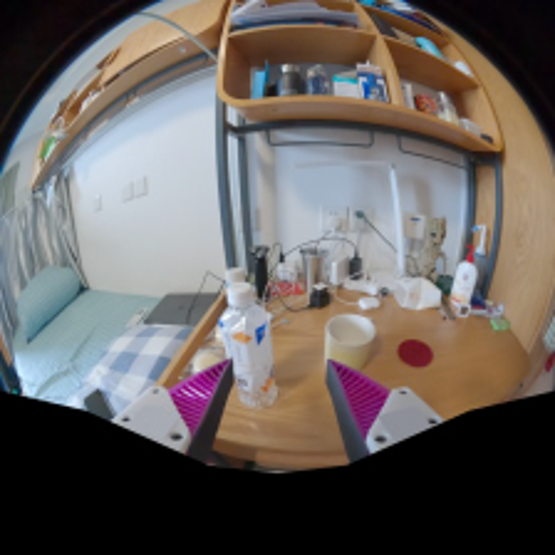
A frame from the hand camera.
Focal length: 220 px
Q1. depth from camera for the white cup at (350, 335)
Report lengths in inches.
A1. 15.6 inches

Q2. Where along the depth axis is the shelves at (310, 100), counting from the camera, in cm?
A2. 33.2 centimetres

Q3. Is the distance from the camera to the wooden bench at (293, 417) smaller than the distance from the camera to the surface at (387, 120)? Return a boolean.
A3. true

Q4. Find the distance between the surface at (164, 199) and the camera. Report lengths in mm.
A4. 739 millimetres

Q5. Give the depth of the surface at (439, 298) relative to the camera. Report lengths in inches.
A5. 18.7 inches

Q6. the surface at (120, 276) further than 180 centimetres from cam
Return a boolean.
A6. false

